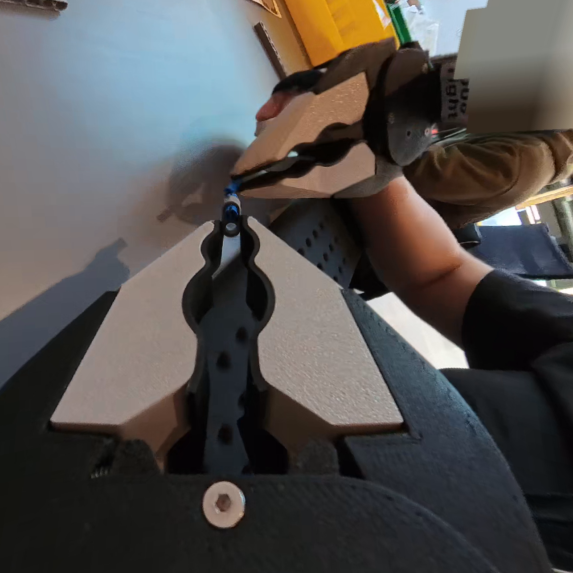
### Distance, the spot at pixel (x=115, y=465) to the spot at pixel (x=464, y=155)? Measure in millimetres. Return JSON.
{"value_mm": 1084}

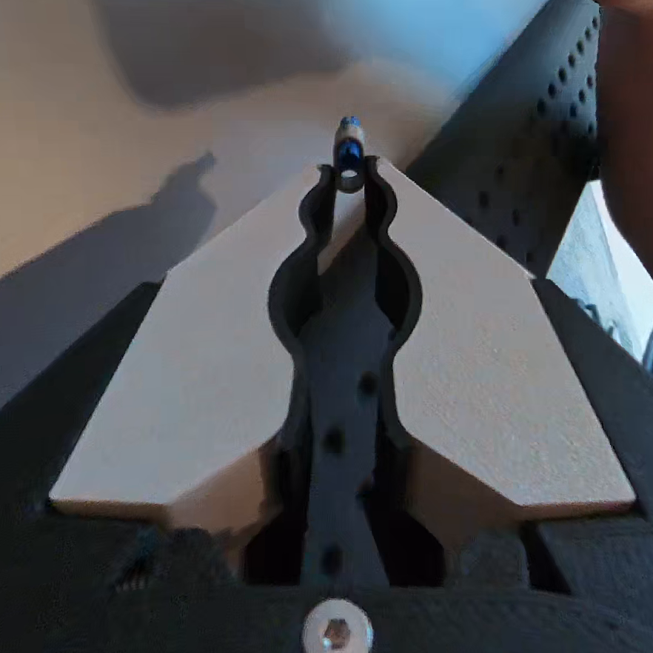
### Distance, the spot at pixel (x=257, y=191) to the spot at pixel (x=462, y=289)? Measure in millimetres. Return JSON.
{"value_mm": 105}

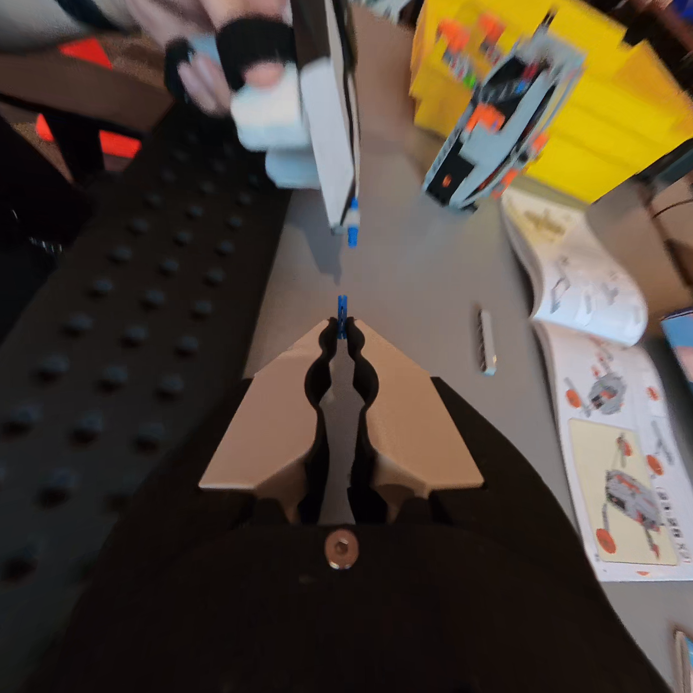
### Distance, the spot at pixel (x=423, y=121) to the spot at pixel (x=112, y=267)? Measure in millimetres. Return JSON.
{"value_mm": 352}

